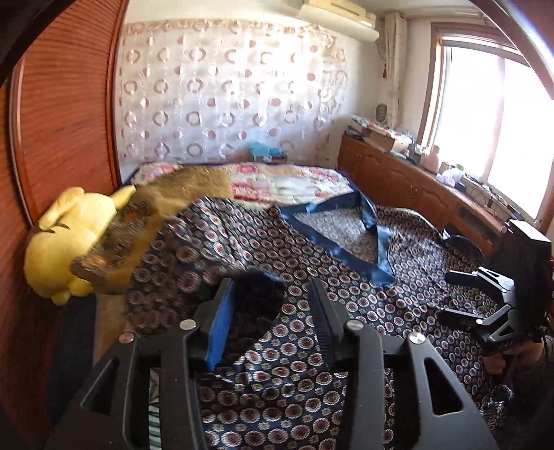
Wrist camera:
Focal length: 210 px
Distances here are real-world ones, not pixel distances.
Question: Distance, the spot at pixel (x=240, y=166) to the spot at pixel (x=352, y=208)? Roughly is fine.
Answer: 107 cm

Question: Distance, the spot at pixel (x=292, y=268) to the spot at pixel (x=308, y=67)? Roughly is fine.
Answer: 217 cm

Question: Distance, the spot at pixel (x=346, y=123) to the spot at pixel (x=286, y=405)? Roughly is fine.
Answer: 250 cm

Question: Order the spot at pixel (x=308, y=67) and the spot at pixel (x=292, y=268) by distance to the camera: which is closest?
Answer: the spot at pixel (x=292, y=268)

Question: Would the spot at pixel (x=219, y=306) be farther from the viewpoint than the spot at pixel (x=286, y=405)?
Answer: nope

